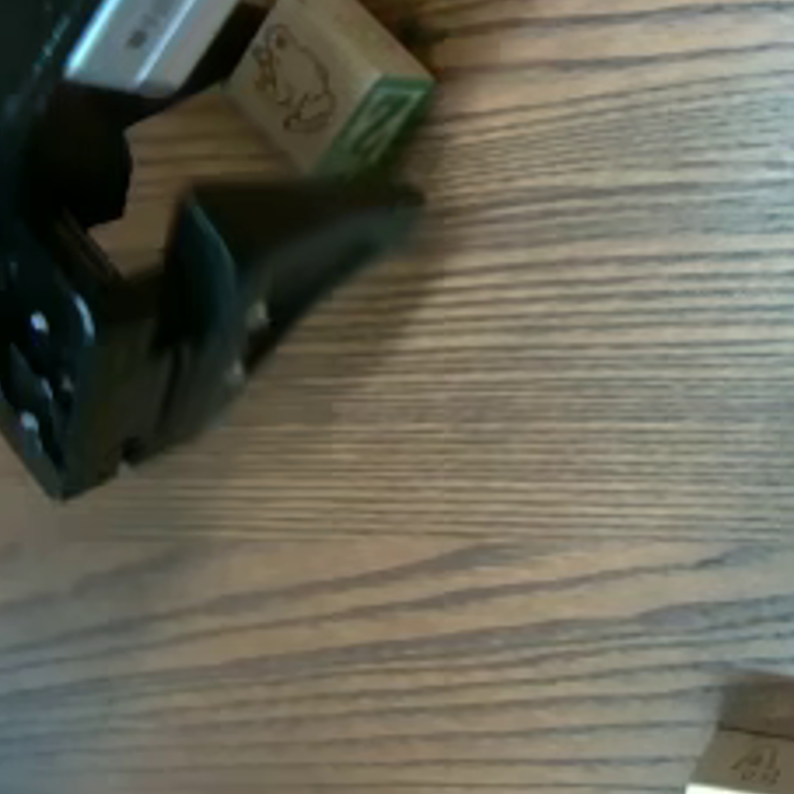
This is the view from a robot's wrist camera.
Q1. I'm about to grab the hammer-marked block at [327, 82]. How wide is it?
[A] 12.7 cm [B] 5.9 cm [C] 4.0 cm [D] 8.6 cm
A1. C

